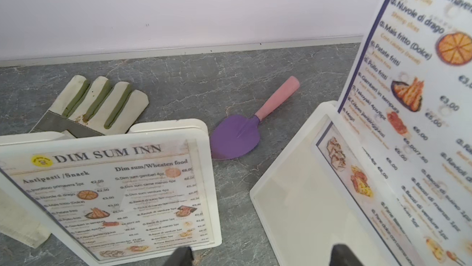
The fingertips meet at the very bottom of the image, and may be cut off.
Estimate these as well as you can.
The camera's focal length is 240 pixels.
Which one's closer to my fingers, the DIM SUM INN menu near (123, 197) or the purple toy trowel near (236, 137)? Tell me briefly. Answer: The DIM SUM INN menu is closer.
How far apart are the jaw tips and the pink handle near (288, 88), in centimeters? Tell me briefly. Answer: Looks like 38.4 cm.
